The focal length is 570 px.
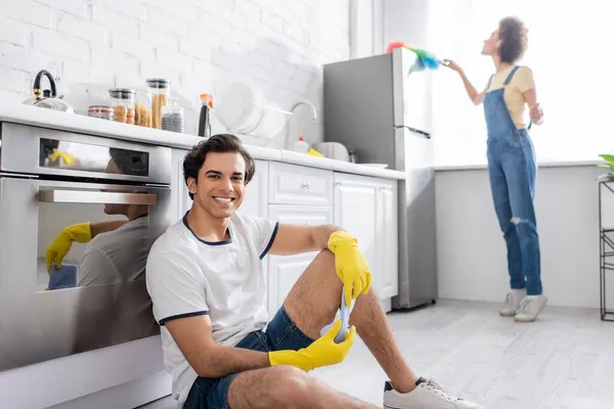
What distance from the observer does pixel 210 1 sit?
2.86 m

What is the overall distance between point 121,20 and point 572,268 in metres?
3.05

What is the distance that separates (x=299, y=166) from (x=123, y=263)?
109 cm

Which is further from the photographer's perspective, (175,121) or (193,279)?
(175,121)

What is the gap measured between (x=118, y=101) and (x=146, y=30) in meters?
0.50

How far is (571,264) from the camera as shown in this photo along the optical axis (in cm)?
366

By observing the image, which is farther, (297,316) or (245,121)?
(245,121)

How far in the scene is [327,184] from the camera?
279cm

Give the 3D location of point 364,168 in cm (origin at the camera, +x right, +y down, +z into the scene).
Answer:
(31, -20, 307)

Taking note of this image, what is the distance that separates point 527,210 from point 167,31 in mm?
2234

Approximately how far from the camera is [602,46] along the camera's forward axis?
3777 mm

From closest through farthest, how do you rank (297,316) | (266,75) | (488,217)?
1. (297,316)
2. (266,75)
3. (488,217)

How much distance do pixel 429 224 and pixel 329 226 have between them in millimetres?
2391

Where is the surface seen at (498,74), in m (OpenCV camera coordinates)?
(1.18, -0.80, 3.47)

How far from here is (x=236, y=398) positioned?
4.04 ft

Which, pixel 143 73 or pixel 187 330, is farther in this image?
pixel 143 73

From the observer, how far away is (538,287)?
3301mm

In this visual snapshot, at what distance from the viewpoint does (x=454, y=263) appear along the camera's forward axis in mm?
4043

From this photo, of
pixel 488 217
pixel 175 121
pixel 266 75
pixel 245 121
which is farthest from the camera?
pixel 488 217

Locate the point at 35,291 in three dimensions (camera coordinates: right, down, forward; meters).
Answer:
(-0.67, 0.21, 1.39)

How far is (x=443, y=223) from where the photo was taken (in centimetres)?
410

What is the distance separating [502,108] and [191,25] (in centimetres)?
186

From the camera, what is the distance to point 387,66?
11.9 feet
